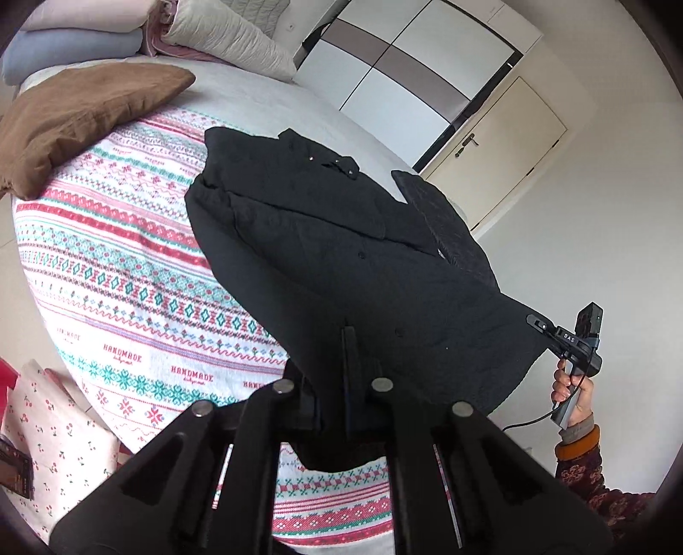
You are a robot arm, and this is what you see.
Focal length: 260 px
Q1. Which is further into the scene, the spot at (330, 121) or the spot at (302, 188)?
A1. spot at (330, 121)

Q2. depth check: the spot at (427, 204) beyond the spot at (204, 321)? Reply YES or NO.
A2. YES

Q3. I need the actual distance from the spot at (153, 368) to the spot at (302, 188), not the on-screen one. Give it in metres. Just the number.
A3. 0.338

Q4. Please determine whether the spot at (386, 107) is closer to the camera than the spot at (482, 229). Reply YES or NO.
A4. YES

